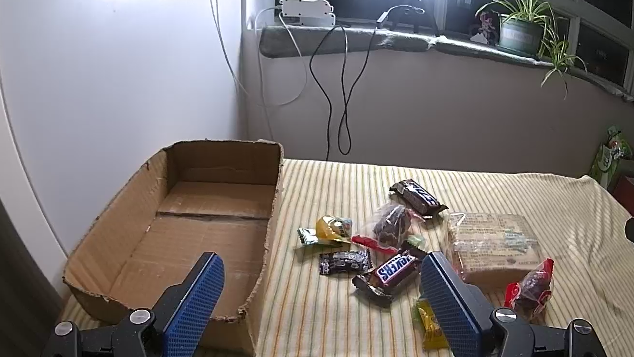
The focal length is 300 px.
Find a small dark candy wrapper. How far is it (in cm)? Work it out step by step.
Position in the image: (345, 263)
Edges: (318, 265), (371, 261)
Apparent size = sqrt((371 - 318)**2 + (265 - 261)**2) = 53 px
Actual size ~ 5.2 cm
Distance from the camera = focal length * actual size / apparent size = 300 * 5.2 / 53 = 29.4 cm
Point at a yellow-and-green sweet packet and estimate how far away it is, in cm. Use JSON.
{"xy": [329, 231], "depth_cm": 30.1}
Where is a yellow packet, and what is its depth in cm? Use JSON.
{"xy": [431, 330], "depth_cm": 20.3}
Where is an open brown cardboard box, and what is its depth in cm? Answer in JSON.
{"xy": [213, 236], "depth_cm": 30.2}
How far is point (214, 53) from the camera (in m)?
0.542
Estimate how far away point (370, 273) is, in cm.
25.9
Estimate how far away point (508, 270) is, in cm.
23.5
